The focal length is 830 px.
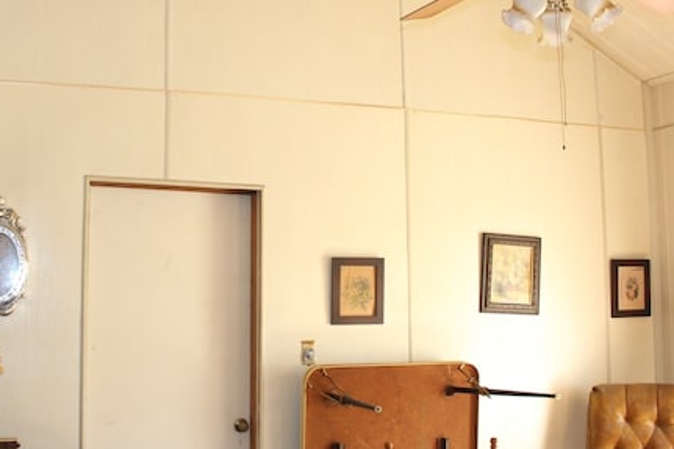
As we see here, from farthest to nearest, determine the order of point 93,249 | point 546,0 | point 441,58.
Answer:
point 441,58 > point 93,249 > point 546,0

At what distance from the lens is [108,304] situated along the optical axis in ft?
12.7

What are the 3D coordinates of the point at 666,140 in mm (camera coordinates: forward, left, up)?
(4982, -1914, 493)

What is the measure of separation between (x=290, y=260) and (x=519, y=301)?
1334mm

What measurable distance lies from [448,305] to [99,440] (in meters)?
1.88

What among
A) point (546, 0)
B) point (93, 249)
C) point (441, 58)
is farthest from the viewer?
point (441, 58)

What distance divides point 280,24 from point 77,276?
5.28ft

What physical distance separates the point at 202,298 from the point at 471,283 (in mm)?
1440

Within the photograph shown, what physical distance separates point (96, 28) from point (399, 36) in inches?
62.9

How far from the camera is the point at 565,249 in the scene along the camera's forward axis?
478cm

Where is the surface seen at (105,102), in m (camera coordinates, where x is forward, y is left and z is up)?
(3.80, 1.07, 0.57)

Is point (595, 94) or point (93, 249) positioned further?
point (595, 94)

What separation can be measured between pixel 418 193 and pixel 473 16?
3.52 feet

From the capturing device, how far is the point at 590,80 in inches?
195

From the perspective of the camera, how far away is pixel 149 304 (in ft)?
13.0

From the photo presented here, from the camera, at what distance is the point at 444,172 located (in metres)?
4.50

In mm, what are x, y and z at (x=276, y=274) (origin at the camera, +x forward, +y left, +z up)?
(4088, 300, -246)

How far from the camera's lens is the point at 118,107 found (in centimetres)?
382

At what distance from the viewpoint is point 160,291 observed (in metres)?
3.98

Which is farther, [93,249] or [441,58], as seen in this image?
[441,58]

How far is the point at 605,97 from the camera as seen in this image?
196 inches

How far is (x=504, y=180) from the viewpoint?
4.65 meters

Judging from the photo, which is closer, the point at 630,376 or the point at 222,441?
the point at 222,441
